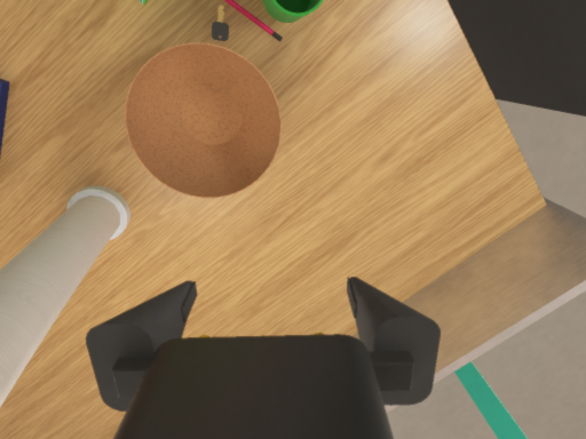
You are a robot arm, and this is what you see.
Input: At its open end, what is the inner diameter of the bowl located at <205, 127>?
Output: 19 centimetres.
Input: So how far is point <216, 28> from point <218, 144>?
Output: 16 centimetres.
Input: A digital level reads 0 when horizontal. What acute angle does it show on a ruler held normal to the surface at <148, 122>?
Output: 27°.
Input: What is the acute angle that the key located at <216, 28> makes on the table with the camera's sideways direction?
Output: 82°.
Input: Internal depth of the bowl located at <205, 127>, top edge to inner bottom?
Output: 10 centimetres.
